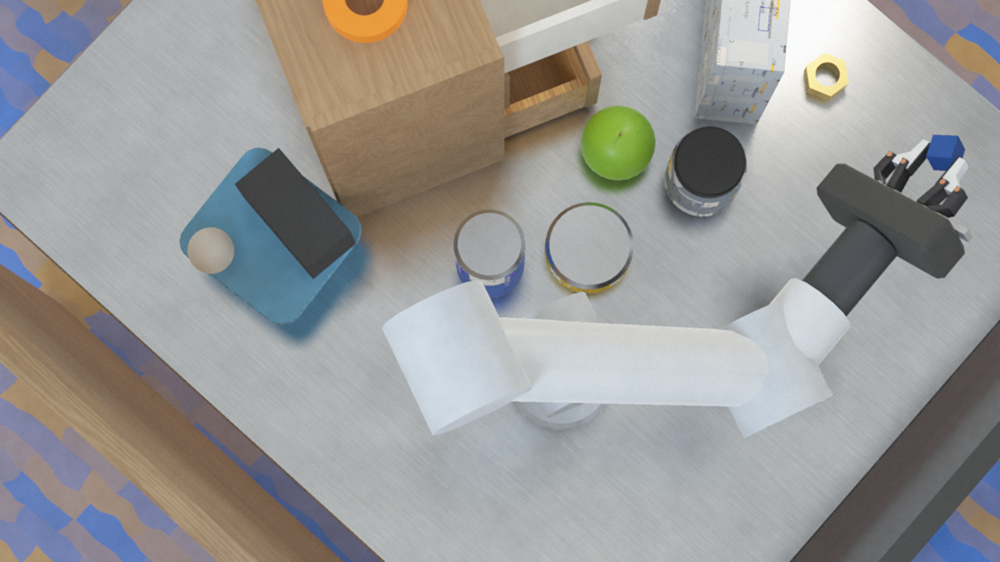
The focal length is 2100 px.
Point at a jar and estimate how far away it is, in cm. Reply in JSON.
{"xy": [705, 171], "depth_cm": 196.0}
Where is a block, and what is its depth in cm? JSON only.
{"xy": [295, 213], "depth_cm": 190.2}
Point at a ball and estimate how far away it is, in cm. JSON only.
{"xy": [210, 250], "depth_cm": 192.1}
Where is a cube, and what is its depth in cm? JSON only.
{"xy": [944, 151], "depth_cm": 168.0}
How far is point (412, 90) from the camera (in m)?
1.666
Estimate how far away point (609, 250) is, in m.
2.011
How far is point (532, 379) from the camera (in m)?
1.497
